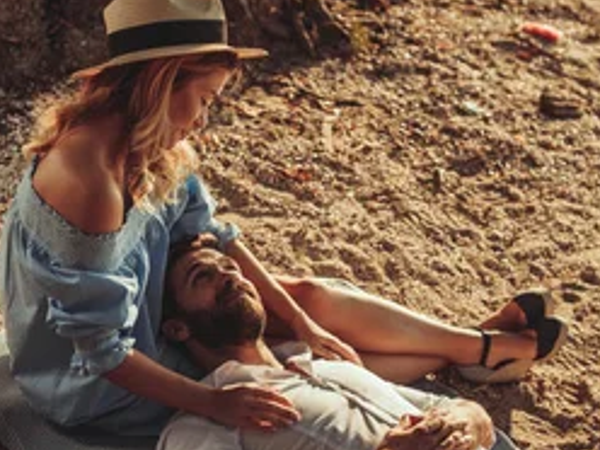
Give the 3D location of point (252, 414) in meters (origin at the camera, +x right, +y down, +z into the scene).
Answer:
(-0.14, 0.55, 3.88)

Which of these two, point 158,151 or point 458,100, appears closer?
point 158,151

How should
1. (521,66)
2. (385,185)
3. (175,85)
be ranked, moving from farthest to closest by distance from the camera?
(521,66), (385,185), (175,85)

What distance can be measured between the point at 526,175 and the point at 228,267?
2.95 metres

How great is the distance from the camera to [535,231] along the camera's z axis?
6466 mm

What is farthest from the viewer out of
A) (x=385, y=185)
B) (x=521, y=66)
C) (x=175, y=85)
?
(x=521, y=66)

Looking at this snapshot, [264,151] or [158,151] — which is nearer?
[158,151]

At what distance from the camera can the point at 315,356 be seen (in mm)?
4748

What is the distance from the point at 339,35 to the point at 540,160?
4.91ft

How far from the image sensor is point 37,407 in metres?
4.47

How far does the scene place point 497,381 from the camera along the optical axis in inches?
206

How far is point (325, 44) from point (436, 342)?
3123mm

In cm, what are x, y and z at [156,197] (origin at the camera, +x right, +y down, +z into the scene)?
(-45, -9, 424)

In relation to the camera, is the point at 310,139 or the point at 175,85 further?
the point at 310,139

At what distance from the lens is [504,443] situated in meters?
4.78

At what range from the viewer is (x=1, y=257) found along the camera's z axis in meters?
4.42

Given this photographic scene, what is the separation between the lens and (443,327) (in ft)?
16.7

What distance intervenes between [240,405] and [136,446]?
2.38 feet

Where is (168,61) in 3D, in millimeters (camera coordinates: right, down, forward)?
(-390, -479, 3992)

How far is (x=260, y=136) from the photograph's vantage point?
6850 mm

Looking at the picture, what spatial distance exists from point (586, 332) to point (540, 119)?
6.46 ft

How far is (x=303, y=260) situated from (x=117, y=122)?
1.93 metres

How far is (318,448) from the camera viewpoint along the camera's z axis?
3875mm
